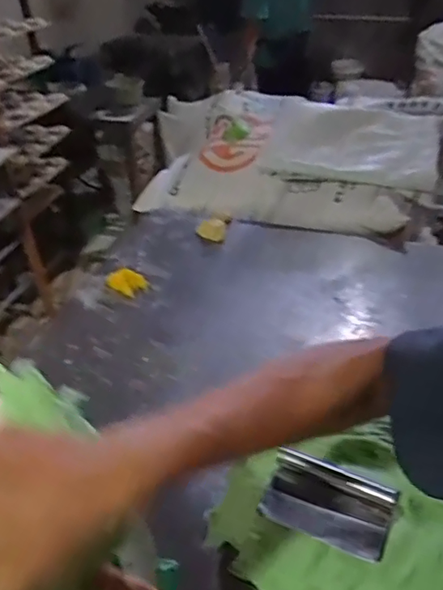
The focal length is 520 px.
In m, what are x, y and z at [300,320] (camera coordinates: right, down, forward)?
(0.170, 0.053, 1.125)

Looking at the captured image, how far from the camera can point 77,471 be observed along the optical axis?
29.0 centimetres

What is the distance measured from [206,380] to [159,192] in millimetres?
733

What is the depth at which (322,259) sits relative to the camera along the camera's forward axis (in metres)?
1.28

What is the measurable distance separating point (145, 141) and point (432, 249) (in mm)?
1837

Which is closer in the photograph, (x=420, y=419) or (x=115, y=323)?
(x=420, y=419)

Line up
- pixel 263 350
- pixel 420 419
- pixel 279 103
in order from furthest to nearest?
pixel 279 103, pixel 263 350, pixel 420 419

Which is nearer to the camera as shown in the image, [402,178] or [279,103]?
[402,178]

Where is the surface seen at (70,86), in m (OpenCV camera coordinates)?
(-0.658, -0.908, 2.264)

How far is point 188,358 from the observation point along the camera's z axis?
1.05 metres

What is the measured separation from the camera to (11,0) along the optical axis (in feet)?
5.93

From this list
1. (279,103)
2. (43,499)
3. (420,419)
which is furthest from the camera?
(279,103)

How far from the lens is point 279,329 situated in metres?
1.11

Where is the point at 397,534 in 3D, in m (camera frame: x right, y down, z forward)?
(0.208, 0.284, 0.626)

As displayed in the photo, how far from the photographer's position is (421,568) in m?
0.60

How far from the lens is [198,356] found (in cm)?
106.0

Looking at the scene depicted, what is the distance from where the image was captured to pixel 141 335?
1.09 metres

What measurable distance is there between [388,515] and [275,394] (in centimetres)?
37.5

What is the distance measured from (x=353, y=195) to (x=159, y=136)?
1.43 metres

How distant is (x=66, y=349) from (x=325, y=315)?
548mm

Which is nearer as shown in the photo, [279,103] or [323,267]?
[323,267]

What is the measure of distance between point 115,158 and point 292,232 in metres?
1.66

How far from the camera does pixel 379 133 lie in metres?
1.58
